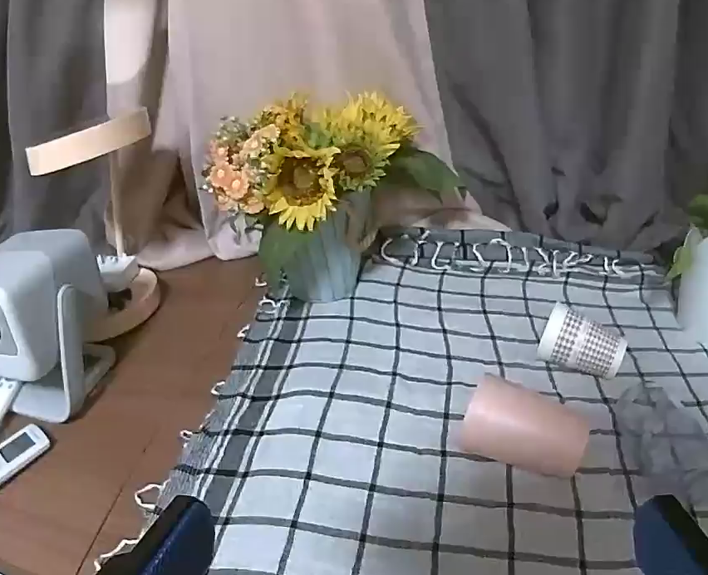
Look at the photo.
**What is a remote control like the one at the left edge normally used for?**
It is used to operate an electronic device from a distance.

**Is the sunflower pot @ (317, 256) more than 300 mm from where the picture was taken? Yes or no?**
Yes.

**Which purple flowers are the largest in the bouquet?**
The largest flowers are yellow sunflowers, not purple ones.

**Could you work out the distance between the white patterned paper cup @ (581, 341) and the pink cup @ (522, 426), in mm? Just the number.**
166

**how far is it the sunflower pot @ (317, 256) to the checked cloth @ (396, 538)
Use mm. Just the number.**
388

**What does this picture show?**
A checked cloth on a wooden surface holds two cups lying on their sides, a crumpled translucent grey item and a pot of flowers, with a lamp and a grey-white device to the left and curtains behind.

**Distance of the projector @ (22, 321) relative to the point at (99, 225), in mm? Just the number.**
477

